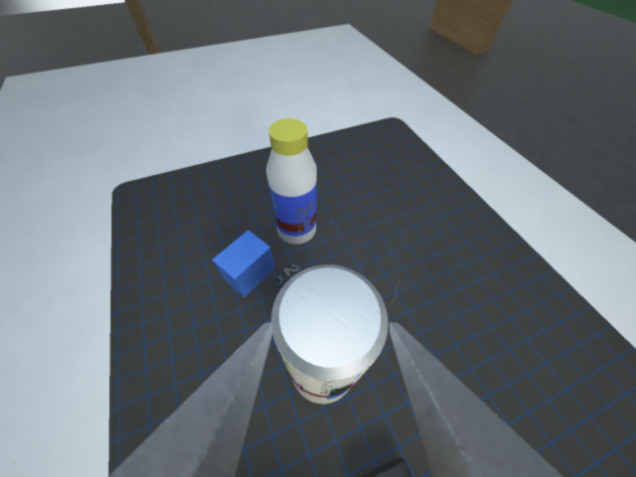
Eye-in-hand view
Q1. How far laterally do the gripper fingers have to travel to be aligned with the bottle in cm? Use signs: + is left.
A1. +3.1

Q2. left or right for the block
A2. left

Q3. What do the fingertips have to move, sideways, up/down and forward/back, to reach the can in cm? Positive means left and down and forward.
A3. (+0.1, +1.0, +1.3)

Q4. Which way should you move, and how far in each direction, so you point directly at the spot at (624, 339) in cm? Use signs: + is left and down.
A4. (-26.8, +9.2)

